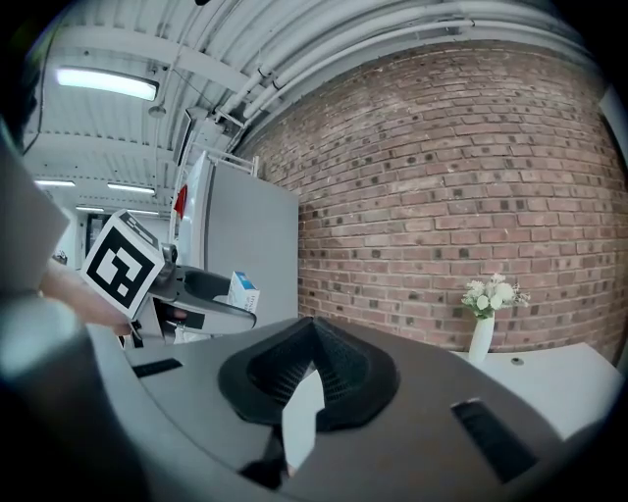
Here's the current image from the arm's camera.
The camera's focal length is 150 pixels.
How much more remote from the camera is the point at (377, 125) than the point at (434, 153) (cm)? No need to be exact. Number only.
16
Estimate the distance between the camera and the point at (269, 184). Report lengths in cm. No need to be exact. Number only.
70
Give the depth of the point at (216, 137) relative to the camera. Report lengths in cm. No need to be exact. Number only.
149
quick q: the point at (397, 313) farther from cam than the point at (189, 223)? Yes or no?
Yes.
